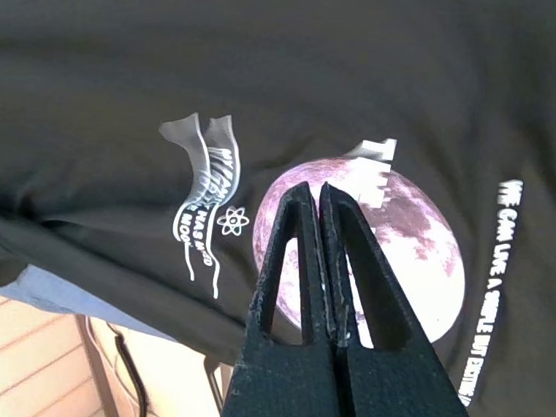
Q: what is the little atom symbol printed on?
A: the black fabric
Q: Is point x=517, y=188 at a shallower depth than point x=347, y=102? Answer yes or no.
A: Yes.
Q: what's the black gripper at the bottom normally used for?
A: it's used for grabbing and holding things.
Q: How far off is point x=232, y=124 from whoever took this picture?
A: 30.1 cm.
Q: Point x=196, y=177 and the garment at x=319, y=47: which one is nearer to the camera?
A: The garment at x=319, y=47.
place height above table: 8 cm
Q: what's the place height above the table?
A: 8 cm
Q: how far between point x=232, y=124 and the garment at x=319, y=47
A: 7.5 cm.
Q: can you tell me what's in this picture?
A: a black gripper is held over dark fabric printed with a purple and white moon-like circle, an atom symbol and white lettering, with some blue fabric and a light wood-coloured surface at the lower left.
